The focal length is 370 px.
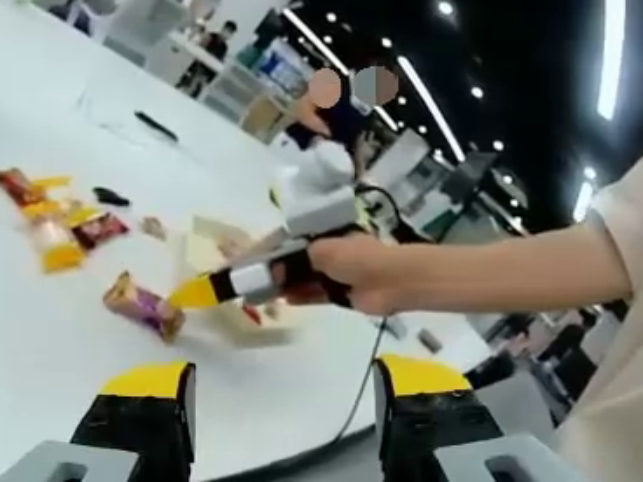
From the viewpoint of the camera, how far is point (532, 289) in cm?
28.0

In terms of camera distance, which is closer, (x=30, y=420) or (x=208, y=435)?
(x=30, y=420)

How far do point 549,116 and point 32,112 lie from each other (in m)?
4.536

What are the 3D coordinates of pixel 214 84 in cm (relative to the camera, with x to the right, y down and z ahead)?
(-93.7, -137.1, 296.9)

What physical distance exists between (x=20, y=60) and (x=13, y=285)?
510mm

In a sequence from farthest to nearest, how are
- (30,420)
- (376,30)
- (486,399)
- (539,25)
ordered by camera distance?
(376,30), (539,25), (486,399), (30,420)

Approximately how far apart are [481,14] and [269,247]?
3789 mm

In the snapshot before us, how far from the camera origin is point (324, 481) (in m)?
0.332

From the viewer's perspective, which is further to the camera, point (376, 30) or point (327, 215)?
point (376, 30)

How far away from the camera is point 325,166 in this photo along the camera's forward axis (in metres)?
0.317

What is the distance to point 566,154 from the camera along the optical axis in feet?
12.524

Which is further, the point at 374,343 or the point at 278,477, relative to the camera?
the point at 374,343

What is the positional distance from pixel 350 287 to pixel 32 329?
28.1 cm

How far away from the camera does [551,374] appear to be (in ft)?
9.709

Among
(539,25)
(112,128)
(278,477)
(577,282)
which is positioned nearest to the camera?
(577,282)

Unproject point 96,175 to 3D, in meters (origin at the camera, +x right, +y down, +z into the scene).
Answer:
(-0.302, -0.081, 0.430)

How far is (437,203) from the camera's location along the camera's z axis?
234.5 centimetres

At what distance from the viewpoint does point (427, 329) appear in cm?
102.0

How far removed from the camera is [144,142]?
2.063 ft

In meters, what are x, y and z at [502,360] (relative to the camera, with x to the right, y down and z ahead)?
(1.837, 1.251, 3.315)

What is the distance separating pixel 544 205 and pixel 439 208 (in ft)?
11.750

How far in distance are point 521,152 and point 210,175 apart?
5.124m

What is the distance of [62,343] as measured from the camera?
0.231m
